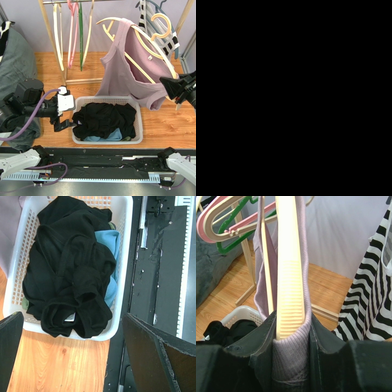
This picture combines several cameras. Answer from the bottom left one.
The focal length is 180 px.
[request] In a straight line, how far is the black clothes at 68,274 from the fingertips in inches? A rough figure will do.
[reply] about 7 inches
